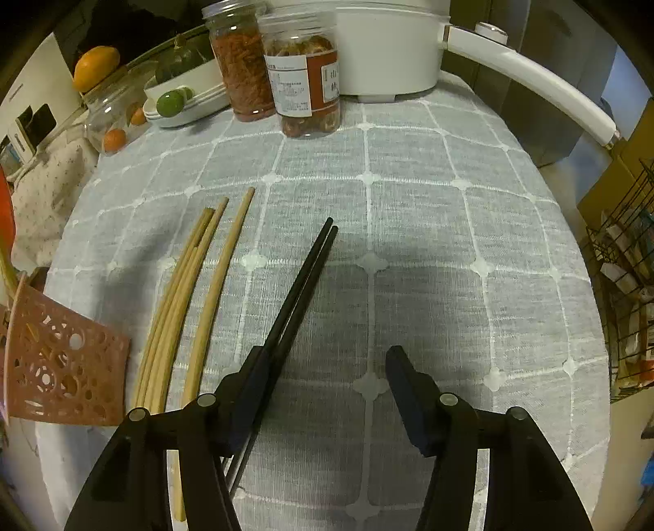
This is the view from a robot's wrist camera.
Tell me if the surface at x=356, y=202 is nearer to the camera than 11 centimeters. no
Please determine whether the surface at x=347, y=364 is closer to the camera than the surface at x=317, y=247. yes
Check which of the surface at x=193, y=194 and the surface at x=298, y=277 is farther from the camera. surface at x=193, y=194
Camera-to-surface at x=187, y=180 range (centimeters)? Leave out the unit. 18.5
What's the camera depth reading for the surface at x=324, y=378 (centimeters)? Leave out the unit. 12.1
